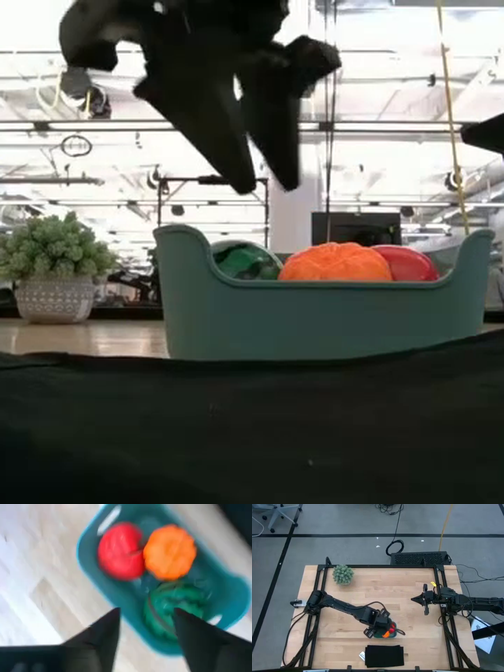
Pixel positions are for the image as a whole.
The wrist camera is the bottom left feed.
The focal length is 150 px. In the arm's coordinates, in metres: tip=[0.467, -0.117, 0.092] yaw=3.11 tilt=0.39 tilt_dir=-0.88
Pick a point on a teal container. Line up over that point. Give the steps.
Teal container: pixel (221, 592)
Going straight down, the gripper lands at: (155, 606)
Error right in the image ≈ 0.066 m
Error up in the image ≈ 0.012 m
Image right, in the arm's axes = (cos(yaw), sin(yaw)) = (cos(3.11), sin(3.11)) = (-1.000, 0.032)
Image up, in the arm's axes = (-sin(yaw), cos(yaw)) = (-0.032, -1.000)
Move = error right · image right + error up · image up = 0.066 · (-1.000, 0.032) + 0.012 · (-0.032, -1.000) = (-0.066, -0.010) m
New position = tip + move = (0.467, -0.117) + (-0.066, -0.010) = (0.401, -0.127) m
Length of the move = √((-0.066)² + (-0.010)²) = 0.067 m
Lined up already (within 0.02 m)? 0.067 ≥ 0.02, so no
